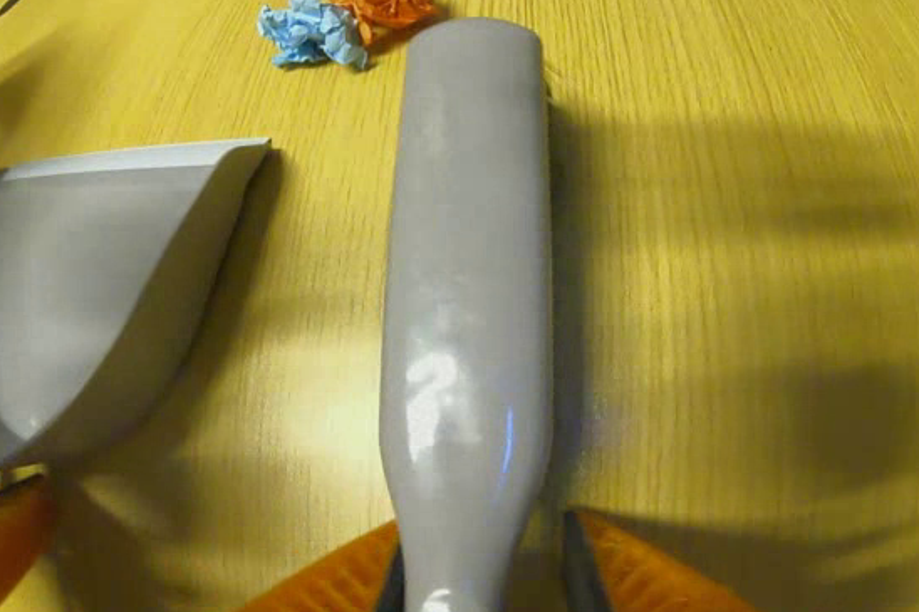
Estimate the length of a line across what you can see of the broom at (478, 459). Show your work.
Actual span ≈ 3.5 cm
Edge pixels: (381, 459), (549, 459)
Span in the image = 549 − 381 = 168 px
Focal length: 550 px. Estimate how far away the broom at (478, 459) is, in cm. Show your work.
Depth = focal length × actual span / span in the image = 550 × 3.5 / 168 = 11.5 cm
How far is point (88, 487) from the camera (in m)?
0.178
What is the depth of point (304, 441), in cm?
16.7
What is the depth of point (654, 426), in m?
0.152
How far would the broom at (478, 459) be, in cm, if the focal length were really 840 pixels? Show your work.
Depth = focal length × actual span / span in the image = 840 × 3.5 / 168 = 17.5 cm
